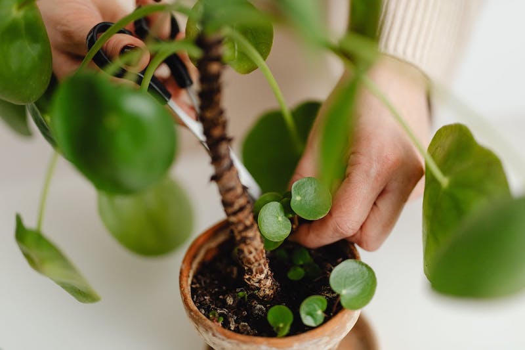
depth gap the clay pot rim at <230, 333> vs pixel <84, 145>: 7.2 centimetres
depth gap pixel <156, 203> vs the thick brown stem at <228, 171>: 19.5 centimetres
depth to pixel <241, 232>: 44.4 centimetres
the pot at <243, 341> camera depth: 44.2 centimetres
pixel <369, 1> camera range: 43.1 centimetres
